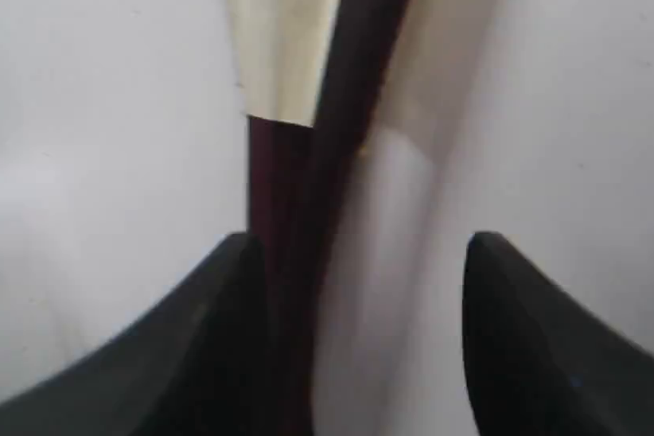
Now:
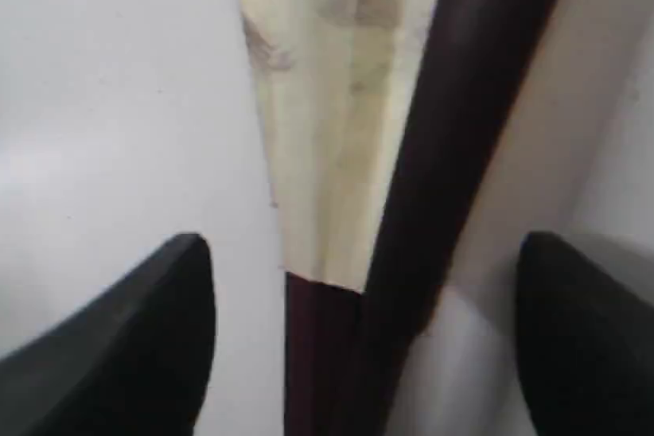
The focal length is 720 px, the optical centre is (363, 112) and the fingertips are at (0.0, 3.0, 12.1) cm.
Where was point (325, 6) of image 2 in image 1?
out of view
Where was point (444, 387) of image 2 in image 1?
[385, 234]
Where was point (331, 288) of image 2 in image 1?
[286, 125]
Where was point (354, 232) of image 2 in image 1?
[304, 74]
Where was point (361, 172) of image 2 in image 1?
[311, 18]
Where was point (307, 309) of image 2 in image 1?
[266, 146]
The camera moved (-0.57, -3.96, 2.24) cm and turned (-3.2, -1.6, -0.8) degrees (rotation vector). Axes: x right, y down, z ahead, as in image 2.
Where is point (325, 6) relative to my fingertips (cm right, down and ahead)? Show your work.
Match in image 1: out of view, so can't triangulate
Depth ≈ 12.2 cm
Right of the camera = (x − centre x) × depth ÷ focal length = (325 − 363) × 12.2 ÷ 720 = -0.6 cm
Down from the camera = (y − centre y) × depth ÷ focal length = (6 − 112) × 12.2 ÷ 720 = -1.8 cm
Offset = (right, down, depth) − fingertips = (-0.6, -1.8, 12.2) − (0.0, 3.0, 12.1) = (-0.6, -4.8, 0.1) cm
Between the fingers? no
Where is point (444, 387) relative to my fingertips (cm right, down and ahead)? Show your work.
Match in image 1: (385, 234)
Lens distortion: small
Corrected for the turn = (385, 234) rotated by (3.2, 1.6, 0.8) degrees = (403, 194)
Disparity in y = 194 − 387 = -193 px
Pixels from centre = 194 − 112 = 82 px
Depth = (focal length × move down − pixels from centre × move ahead) ÷ disparity = (720 × (-3.96) − 82 × 2.24) ÷ (-193) = (-2851.2 − 183.68) ÷ (-193) = -3034.88 ÷ (-193) = 15.7 cm
Right of the camera = (x − centre x) × depth ÷ focal length = (444 − 363) × 15.7 ÷ 720 = 1.8 cm
Down from the camera = (y − centre y) × depth ÷ focal length = (387 − 112) × 15.7 ÷ 720 = 6.0 cm
Offset = (right, down, depth) − fingertips = (1.8, 6.0, 15.7) − (0.0, 3.0, 12.1) = (1.8, 3.0, 3.6) cm
Between the fingers? no
